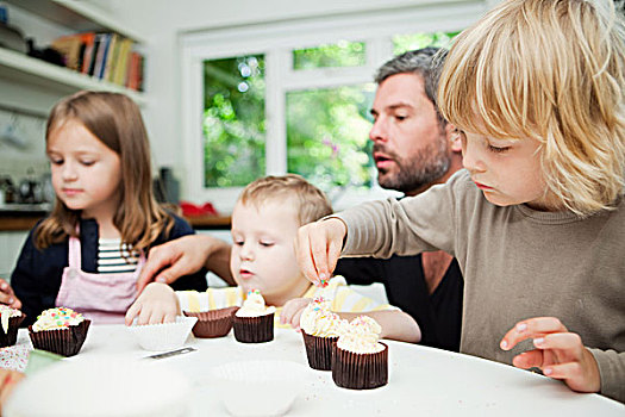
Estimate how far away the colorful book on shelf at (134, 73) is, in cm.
449.2
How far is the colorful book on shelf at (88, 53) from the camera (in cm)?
400.8
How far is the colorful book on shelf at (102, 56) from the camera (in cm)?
405.1
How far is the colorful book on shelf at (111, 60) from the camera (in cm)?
412.9
